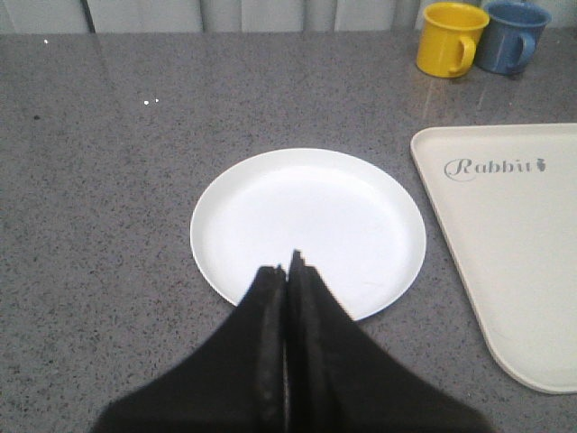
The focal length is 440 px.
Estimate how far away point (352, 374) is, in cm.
6.9
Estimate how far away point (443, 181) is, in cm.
41.3
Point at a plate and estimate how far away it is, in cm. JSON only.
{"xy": [323, 203], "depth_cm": 39.6}
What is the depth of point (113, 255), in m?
0.353
